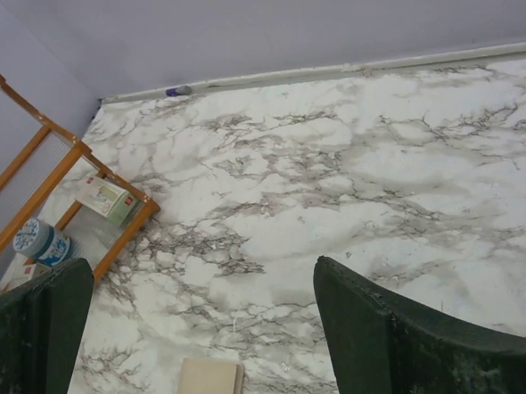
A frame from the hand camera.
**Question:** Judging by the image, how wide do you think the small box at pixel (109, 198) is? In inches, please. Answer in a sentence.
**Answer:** The small box at pixel (109, 198) is approximately 2.2 in in width.

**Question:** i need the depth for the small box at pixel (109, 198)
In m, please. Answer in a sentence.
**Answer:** Along the camera's viewing axis, the small box at pixel (109, 198) is 0.633 m out.

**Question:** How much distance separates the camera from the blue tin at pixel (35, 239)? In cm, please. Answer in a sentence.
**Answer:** Measured from the camera, the blue tin at pixel (35, 239) is 62.0 cm away.

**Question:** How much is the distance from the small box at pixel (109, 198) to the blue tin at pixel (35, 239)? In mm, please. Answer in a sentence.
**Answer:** The segment joining the small box at pixel (109, 198) and the blue tin at pixel (35, 239) has a length of 135 mm.

